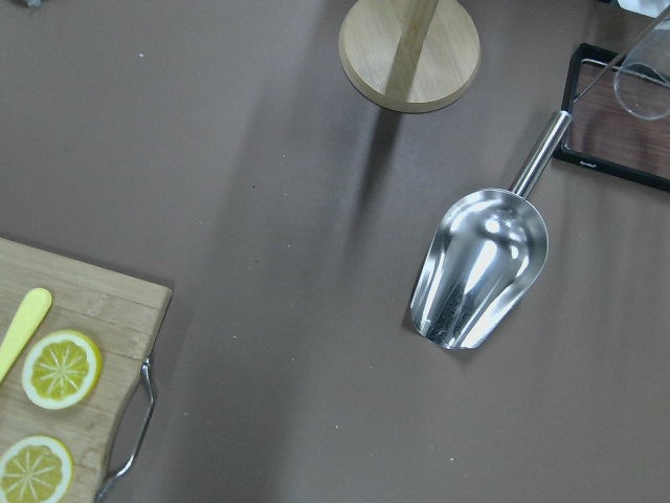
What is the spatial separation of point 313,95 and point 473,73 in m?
0.17

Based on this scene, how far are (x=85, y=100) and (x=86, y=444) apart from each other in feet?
1.06

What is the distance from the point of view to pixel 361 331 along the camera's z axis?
441 mm

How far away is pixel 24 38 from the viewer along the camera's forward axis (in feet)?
1.62

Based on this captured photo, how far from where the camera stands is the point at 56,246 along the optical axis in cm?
44.3

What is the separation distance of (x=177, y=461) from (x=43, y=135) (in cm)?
33.2

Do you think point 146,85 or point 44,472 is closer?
point 44,472

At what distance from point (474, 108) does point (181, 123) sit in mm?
299

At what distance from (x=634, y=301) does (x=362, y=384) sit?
27.4 cm

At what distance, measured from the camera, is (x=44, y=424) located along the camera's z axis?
388mm

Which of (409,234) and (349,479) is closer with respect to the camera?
(349,479)

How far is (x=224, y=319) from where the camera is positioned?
0.44m

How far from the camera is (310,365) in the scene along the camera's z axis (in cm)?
43.1

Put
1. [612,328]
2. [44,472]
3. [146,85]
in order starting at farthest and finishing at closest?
[146,85] > [612,328] > [44,472]

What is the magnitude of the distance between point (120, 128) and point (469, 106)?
1.157 ft

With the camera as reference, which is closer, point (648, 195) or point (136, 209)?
point (136, 209)

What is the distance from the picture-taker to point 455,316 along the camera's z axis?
435 millimetres

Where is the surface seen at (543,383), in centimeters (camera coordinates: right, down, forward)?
(18.8, 12.1, 43.9)

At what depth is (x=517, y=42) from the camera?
52.6 cm

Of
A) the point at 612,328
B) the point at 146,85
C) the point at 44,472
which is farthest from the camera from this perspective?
the point at 146,85

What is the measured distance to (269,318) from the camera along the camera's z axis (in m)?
0.44

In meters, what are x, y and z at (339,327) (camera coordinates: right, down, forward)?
(0.003, 0.071, 0.441)

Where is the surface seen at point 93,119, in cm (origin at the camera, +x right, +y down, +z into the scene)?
(-23.9, -12.8, 47.6)
